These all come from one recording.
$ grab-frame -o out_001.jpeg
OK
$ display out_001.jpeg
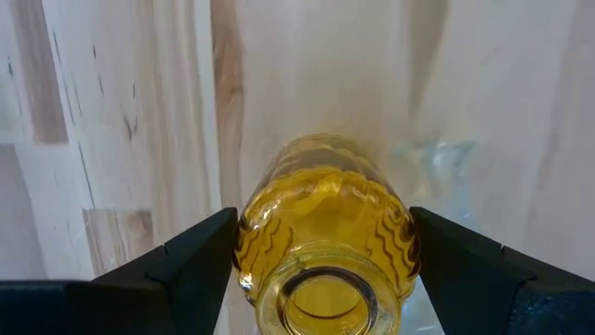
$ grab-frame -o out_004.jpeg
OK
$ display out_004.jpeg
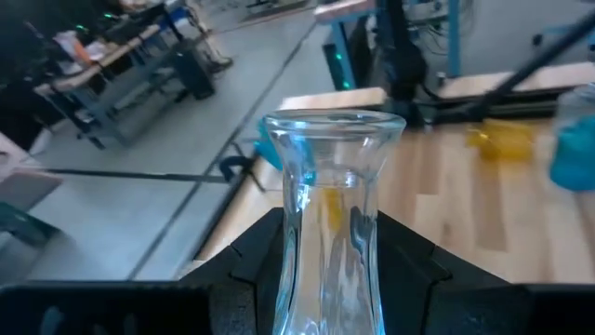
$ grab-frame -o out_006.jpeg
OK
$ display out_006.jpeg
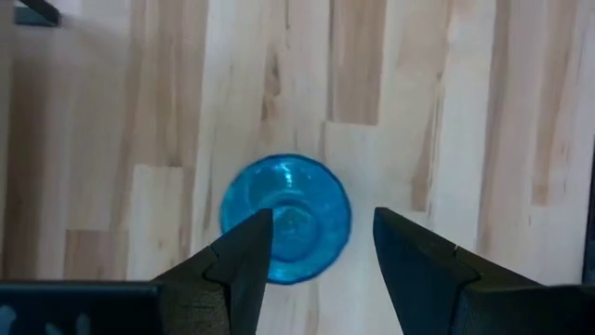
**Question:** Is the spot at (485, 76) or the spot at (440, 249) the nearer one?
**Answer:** spot at (440, 249)

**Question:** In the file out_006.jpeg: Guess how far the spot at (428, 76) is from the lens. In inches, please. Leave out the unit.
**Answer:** 9.1

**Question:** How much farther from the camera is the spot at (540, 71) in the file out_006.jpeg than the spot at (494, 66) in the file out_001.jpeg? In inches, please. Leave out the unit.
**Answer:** 3.4

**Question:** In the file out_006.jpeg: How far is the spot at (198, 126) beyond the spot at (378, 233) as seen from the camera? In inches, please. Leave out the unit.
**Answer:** 4.6

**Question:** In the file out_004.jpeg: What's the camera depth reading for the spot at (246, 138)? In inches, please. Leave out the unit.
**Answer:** 104.2

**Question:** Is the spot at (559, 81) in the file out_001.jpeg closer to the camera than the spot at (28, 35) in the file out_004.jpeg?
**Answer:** yep

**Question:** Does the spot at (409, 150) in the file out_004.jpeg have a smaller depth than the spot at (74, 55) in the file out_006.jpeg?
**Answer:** nope

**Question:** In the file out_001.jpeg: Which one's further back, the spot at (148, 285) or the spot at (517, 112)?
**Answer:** spot at (517, 112)

